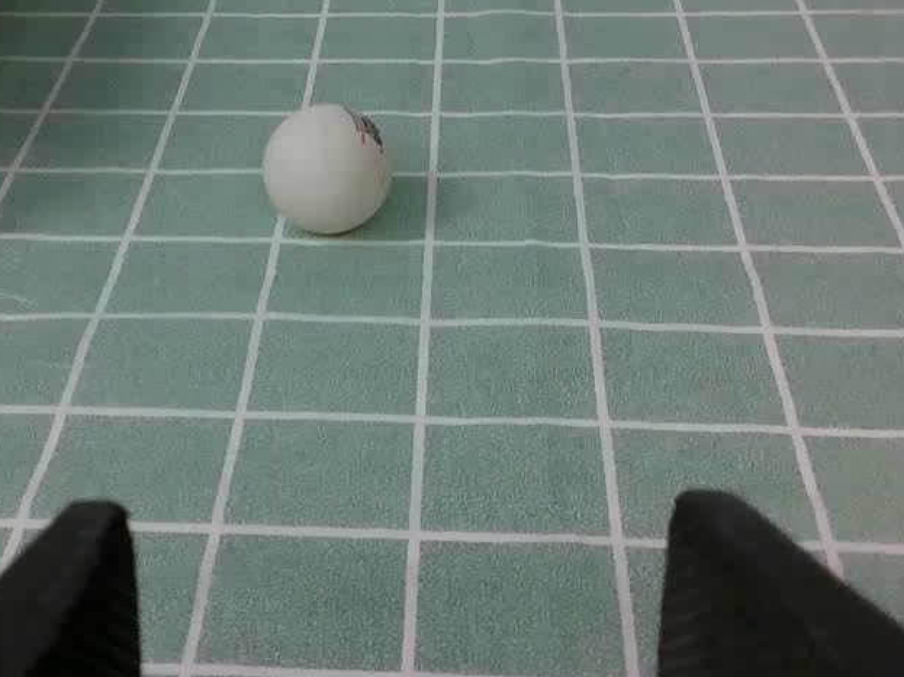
[INFO] width of the ball @ (x=328, y=170): 4.0 cm
